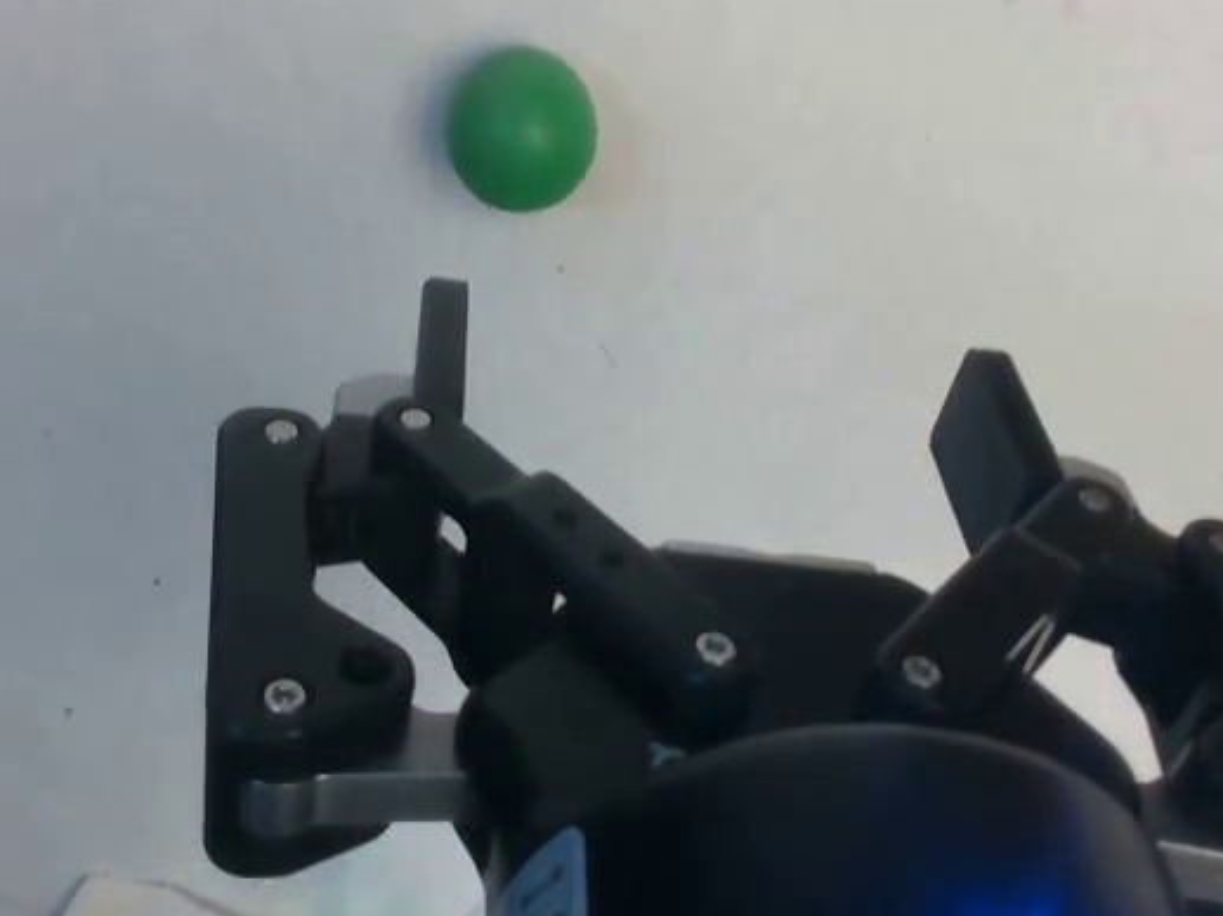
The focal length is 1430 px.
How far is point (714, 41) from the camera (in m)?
0.408
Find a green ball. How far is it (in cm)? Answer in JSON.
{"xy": [522, 126], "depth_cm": 38.0}
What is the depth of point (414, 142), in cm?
43.1
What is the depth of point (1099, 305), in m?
0.458
